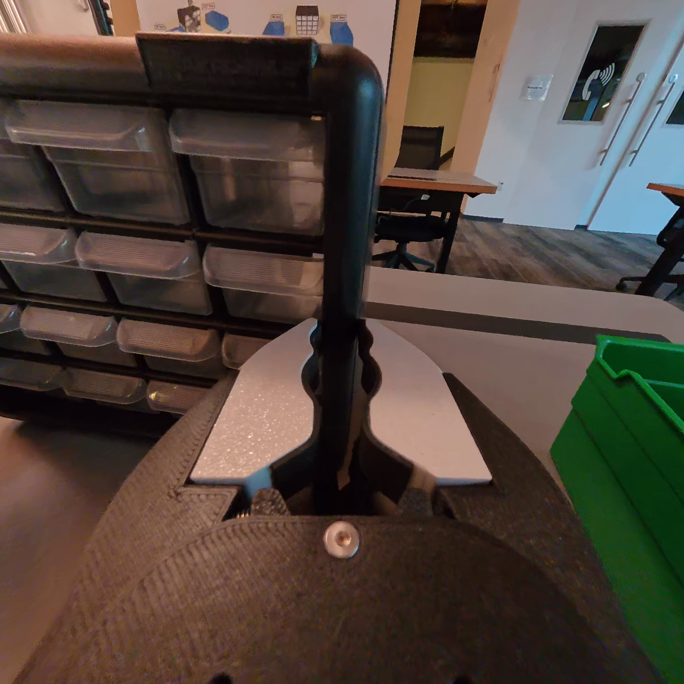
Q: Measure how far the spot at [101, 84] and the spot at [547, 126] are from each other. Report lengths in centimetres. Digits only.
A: 490.3
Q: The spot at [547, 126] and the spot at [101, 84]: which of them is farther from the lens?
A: spot at [547, 126]
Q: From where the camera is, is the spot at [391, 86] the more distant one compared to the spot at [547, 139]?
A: Nope
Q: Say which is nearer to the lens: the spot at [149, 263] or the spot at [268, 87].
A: spot at [268, 87]
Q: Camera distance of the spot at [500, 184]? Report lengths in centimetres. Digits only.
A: 385.3
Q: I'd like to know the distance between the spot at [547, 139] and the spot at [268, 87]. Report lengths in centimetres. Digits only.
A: 489.7
